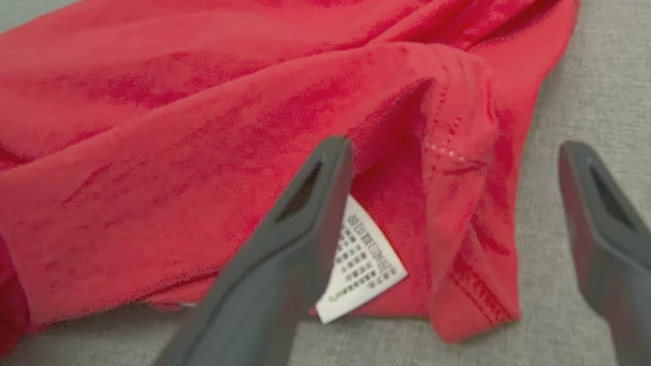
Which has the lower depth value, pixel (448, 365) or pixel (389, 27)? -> pixel (448, 365)
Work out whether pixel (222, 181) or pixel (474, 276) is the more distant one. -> pixel (222, 181)
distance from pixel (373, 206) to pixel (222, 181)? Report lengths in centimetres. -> 4.1
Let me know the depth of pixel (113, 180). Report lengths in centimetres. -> 15.3
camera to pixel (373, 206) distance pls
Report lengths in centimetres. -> 14.7
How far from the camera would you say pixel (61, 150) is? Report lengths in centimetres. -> 16.4
